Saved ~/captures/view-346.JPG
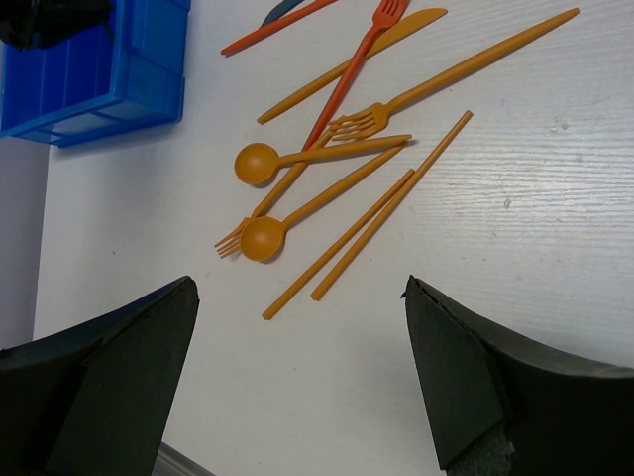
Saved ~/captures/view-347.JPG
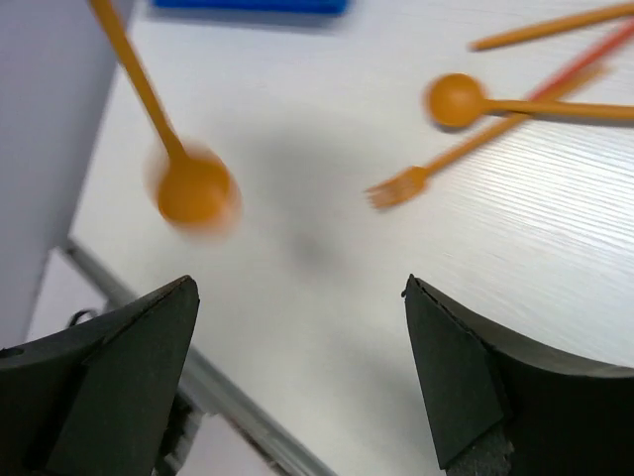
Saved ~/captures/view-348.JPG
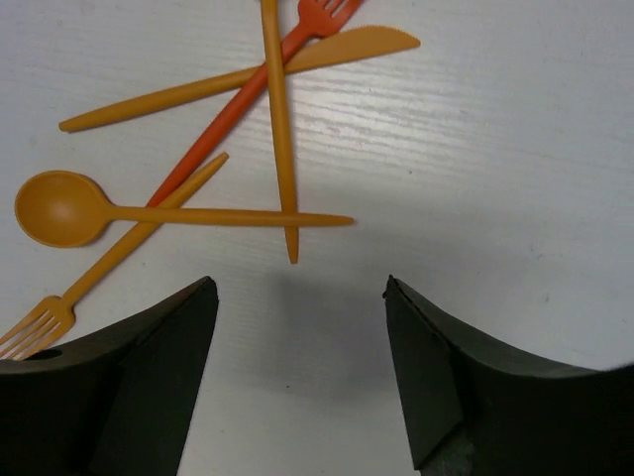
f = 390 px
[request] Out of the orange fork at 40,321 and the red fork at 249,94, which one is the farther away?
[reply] The orange fork
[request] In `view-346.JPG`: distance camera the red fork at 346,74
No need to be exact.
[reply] 32 centimeters
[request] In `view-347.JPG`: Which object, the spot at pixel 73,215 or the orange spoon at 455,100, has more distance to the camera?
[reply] The spot at pixel 73,215
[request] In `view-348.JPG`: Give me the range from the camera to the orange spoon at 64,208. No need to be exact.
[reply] 21 centimeters
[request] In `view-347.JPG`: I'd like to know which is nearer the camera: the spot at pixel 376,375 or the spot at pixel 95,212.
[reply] The spot at pixel 376,375
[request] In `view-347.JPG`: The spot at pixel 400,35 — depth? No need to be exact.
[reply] 33 centimeters
